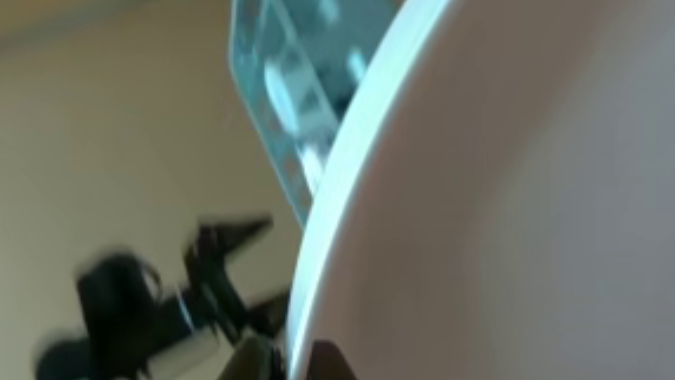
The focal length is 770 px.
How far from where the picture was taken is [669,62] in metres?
0.12

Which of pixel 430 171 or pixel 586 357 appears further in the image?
pixel 586 357

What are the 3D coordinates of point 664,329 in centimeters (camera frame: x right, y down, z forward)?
(5.7, 2.4, 14.2)

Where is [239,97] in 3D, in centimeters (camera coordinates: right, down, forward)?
(-15.7, -14.7, 120.5)

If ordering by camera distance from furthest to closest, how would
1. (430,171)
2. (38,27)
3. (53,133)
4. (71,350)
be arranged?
1. (53,133)
2. (38,27)
3. (71,350)
4. (430,171)

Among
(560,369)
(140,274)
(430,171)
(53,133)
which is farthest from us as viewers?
(53,133)

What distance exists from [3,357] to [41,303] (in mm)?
86

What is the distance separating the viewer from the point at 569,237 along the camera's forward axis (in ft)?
0.42

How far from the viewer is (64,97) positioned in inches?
44.26

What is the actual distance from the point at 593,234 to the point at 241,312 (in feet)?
2.29

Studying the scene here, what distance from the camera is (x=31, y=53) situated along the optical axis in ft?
3.65

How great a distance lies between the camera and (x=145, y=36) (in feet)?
3.82

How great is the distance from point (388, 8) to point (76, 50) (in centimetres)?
60.3

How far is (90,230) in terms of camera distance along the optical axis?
1.11 meters

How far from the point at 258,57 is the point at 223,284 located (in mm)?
415

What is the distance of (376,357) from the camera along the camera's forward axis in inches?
4.81

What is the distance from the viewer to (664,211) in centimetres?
13.3

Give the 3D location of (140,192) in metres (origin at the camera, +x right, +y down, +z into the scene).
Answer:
(-0.298, 0.003, 1.145)

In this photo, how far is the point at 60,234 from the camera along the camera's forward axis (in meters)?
1.11

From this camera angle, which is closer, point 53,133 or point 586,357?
point 586,357

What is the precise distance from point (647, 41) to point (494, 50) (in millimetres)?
28

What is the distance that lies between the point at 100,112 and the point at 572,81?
1.10 metres

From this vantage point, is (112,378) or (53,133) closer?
(112,378)
